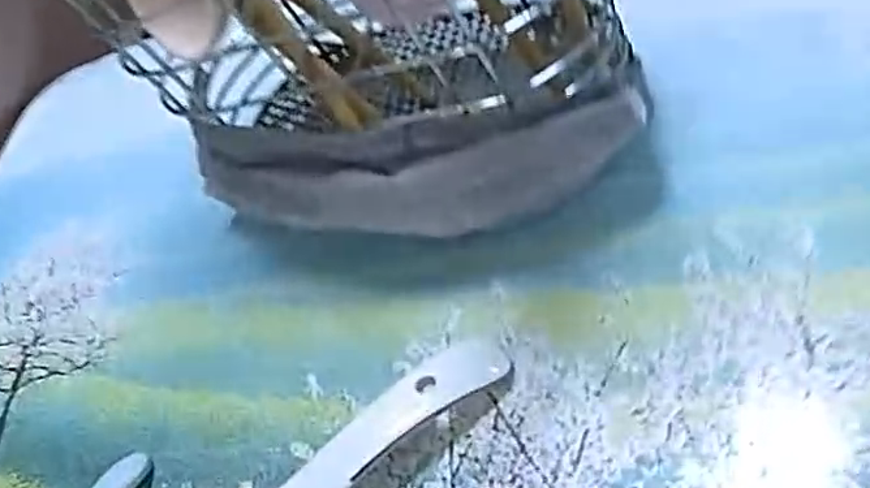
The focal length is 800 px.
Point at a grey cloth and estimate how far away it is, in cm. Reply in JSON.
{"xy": [431, 175], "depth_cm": 20.9}
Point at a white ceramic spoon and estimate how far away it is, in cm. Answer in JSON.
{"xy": [466, 368], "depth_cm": 21.9}
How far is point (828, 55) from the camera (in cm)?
21.4
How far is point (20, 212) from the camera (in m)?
0.42
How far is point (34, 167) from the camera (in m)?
0.44
